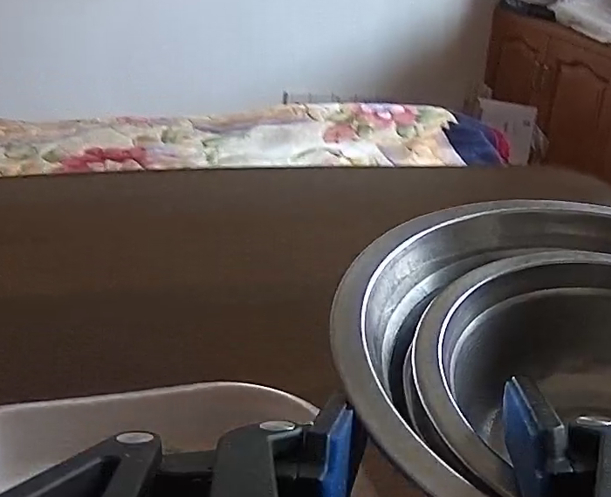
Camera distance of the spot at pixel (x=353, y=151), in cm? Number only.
133.3
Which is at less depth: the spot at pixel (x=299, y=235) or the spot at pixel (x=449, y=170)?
spot at pixel (x=299, y=235)
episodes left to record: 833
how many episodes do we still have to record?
There are 833 episodes left to record.
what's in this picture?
A gripper with blue-tipped fingers is reaching over nested metal bowls and a pale container, with a floral-patterned cloth and a wooden cabinet in the background.
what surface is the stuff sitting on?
a dark brown tabletop
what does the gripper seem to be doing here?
nesting or unstacking bowls
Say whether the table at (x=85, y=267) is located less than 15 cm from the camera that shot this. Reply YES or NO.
NO.
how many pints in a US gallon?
8 pints
